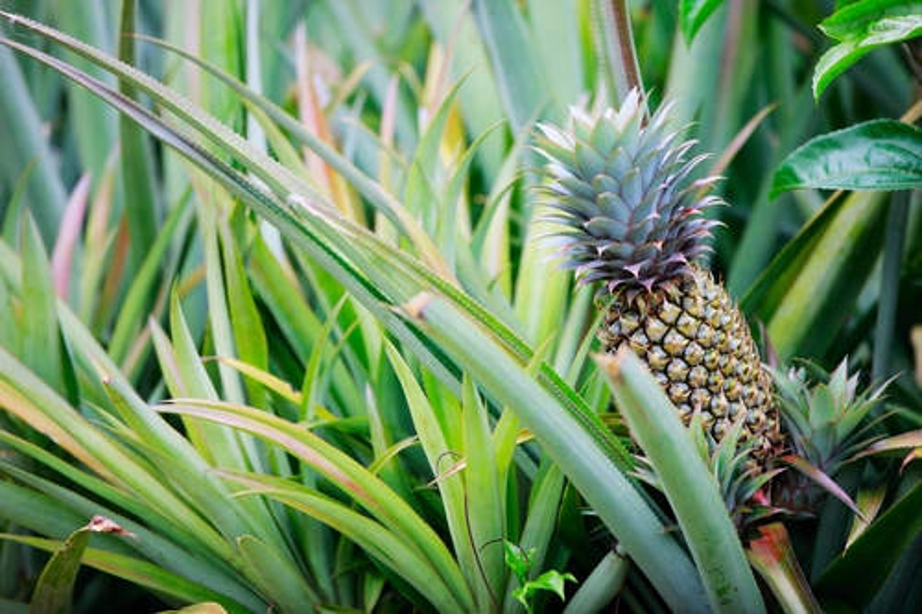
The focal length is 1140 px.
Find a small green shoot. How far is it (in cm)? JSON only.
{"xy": [524, 574], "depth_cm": 79.9}
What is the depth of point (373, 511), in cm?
82.8
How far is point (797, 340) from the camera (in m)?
1.030
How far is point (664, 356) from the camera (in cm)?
79.3
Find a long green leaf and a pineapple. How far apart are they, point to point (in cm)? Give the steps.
Long green leaf: pixel (340, 478), depth ≈ 82.2 cm
Pineapple: pixel (655, 264), depth ≈ 78.8 cm
Offset across the image ≈ 26.8 cm
Depth offset = 82.2 - 78.8 = 3.4 cm
Total distance = √(offset across the image² + depth offset²) = √(26.8² + 3.4²) = 27.0 cm
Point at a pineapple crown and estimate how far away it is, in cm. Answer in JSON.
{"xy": [624, 198], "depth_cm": 79.2}
